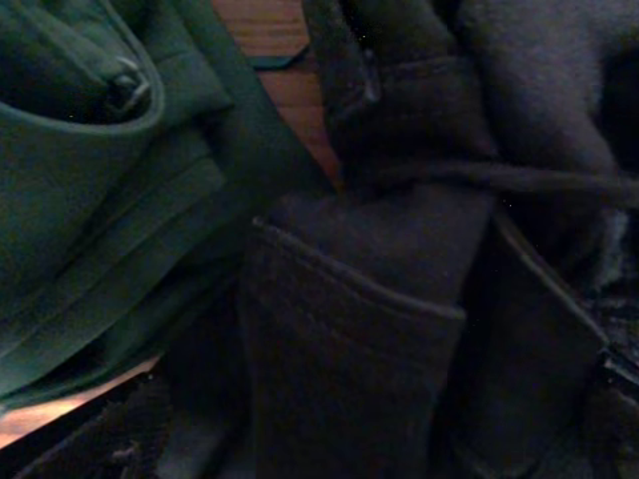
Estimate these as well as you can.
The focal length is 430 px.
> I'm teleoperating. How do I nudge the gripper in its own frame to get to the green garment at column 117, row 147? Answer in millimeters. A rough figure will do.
left: 34, up: 57, back: 10
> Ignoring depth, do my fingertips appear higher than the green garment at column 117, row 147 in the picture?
no
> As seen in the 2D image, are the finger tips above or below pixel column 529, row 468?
above
